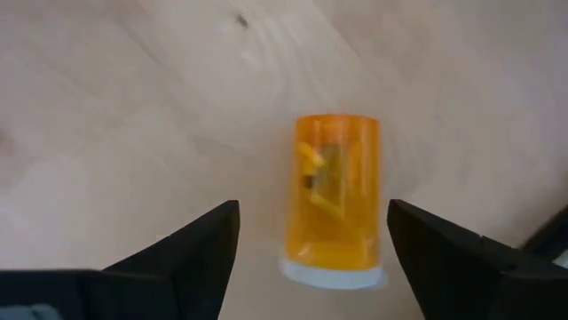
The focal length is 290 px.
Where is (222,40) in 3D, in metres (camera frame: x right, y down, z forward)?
(-0.032, -0.062, 0.147)

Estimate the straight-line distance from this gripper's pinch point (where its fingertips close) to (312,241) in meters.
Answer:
0.025

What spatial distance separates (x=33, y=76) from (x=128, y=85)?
4.6cm

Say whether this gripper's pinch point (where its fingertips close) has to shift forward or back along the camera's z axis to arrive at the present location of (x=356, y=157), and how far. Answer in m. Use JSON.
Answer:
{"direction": "forward", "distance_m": 0.019}

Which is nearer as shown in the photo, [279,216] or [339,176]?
[339,176]

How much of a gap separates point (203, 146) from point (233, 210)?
6.2cm

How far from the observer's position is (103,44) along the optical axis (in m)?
0.143

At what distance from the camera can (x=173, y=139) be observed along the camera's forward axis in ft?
0.483

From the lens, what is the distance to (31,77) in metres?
0.142

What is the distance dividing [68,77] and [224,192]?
0.097m

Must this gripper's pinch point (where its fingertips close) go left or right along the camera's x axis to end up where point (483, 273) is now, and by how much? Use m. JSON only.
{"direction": "right", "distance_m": 0.032}

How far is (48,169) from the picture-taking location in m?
0.144

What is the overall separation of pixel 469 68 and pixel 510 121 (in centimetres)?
3.7

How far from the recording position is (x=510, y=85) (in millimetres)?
157

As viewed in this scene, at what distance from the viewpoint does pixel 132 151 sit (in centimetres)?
14.6

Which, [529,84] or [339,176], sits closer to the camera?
[339,176]

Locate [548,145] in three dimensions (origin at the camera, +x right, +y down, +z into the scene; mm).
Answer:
(148, -9, 159)

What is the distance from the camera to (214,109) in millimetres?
148

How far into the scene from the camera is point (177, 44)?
14.5cm

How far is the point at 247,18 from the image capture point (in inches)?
5.79

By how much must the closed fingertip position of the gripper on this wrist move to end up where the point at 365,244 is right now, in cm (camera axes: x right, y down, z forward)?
(2.6, 2.0, 2.2)

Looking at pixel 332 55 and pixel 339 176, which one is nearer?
pixel 339 176

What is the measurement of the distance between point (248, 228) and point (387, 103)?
0.099m

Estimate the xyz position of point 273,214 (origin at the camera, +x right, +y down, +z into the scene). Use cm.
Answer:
(-0.6, 2.8, 15.2)

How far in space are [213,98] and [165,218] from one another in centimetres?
6.7
